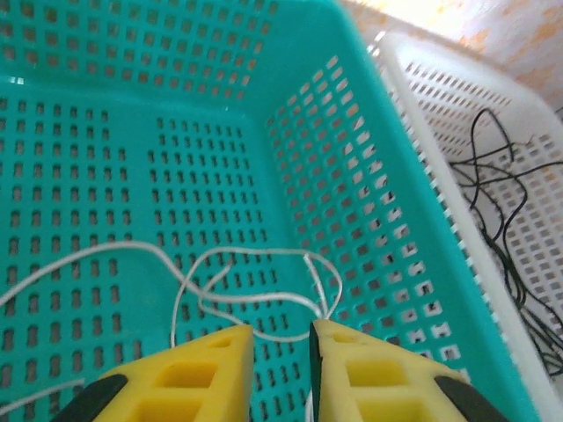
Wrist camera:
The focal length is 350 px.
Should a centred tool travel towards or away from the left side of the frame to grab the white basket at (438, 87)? away from
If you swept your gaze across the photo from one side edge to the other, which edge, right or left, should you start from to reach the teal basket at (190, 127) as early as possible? left
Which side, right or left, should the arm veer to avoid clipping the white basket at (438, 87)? left
